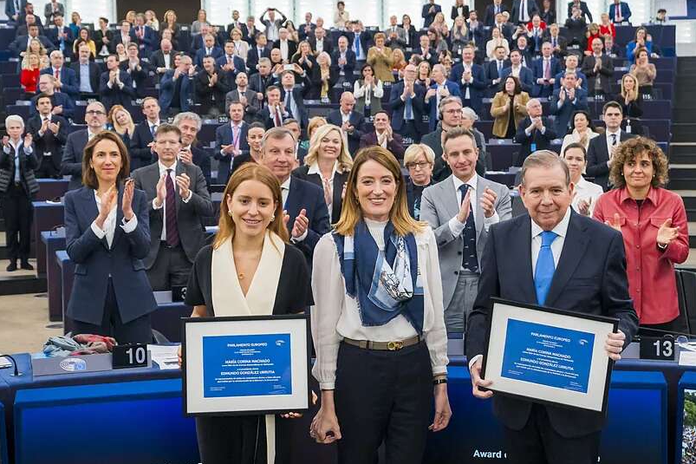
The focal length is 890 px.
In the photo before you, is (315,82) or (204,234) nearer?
(204,234)

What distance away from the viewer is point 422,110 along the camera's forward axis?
10.6 metres

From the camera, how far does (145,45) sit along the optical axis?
14.2 m

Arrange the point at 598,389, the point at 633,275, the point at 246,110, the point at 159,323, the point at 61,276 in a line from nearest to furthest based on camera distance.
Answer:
the point at 598,389 → the point at 633,275 → the point at 159,323 → the point at 61,276 → the point at 246,110

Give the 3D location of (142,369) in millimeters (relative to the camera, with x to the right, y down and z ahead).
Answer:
(-730, 490, 3227)

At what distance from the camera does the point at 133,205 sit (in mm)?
4013

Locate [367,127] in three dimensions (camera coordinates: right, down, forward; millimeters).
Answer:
(221, -1199, 10262)

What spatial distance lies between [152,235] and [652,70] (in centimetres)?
851

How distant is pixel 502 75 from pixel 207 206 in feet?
25.2

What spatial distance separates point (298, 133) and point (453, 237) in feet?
13.2

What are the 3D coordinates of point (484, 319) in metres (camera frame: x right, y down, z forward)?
(0.42, 0.27, 2.75)

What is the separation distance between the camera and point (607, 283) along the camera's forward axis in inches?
103

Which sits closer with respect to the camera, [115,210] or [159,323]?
[115,210]

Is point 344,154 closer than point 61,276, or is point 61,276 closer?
point 344,154

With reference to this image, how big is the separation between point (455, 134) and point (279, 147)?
821mm

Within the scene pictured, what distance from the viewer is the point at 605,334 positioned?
2.48m

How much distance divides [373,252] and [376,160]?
0.94 ft

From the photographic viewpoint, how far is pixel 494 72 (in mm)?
12400

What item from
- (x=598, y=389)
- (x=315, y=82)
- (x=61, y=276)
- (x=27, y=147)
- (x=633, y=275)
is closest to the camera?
(x=598, y=389)

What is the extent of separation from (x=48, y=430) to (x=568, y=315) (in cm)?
172

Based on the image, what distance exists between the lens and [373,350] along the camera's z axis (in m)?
2.73

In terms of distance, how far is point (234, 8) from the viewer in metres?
20.8

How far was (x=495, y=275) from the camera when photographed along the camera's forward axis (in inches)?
108
